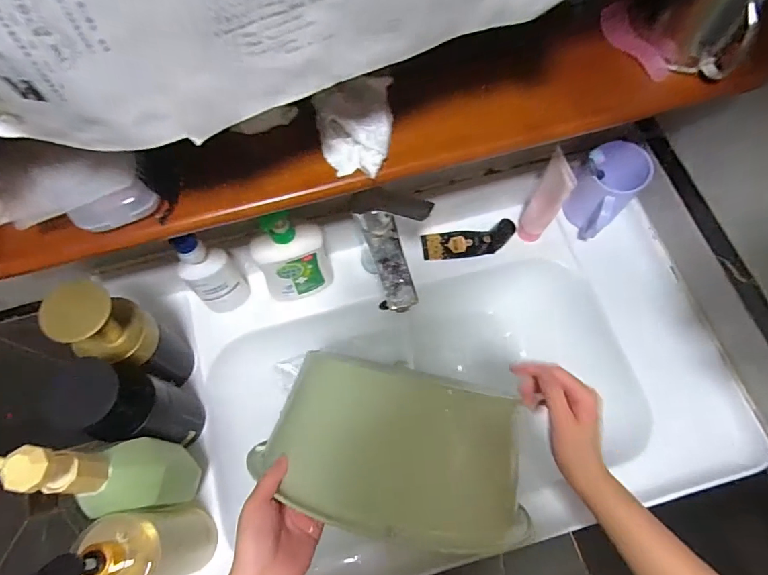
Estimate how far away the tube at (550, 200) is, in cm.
60.0
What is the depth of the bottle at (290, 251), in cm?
57.8
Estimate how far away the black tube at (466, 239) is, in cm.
65.8
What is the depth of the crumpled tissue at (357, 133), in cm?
37.1
